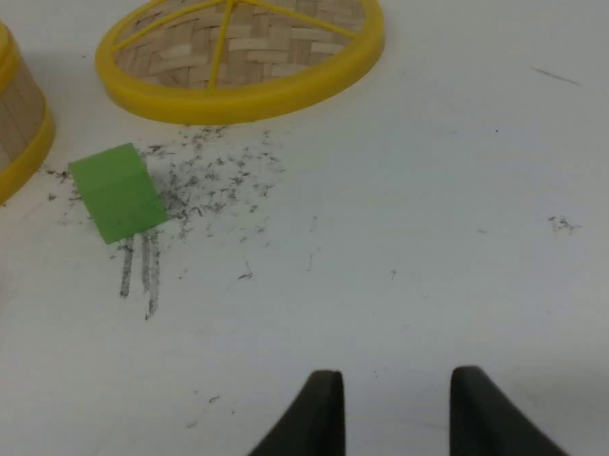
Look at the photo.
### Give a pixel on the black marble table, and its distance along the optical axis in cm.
not in this picture

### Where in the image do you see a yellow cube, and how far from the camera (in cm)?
yellow cube not visible

